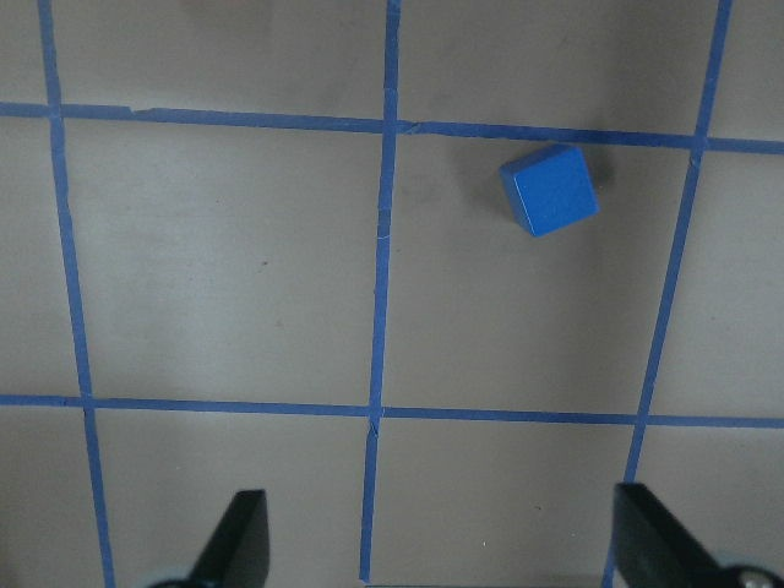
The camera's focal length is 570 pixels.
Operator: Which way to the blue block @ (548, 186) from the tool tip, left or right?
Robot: Right for the blue block @ (548, 186).
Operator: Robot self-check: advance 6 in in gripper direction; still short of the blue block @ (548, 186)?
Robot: Yes.
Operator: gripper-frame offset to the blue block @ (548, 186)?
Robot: Shift 3.6 in right, 4.1 in up and 9.6 in forward.
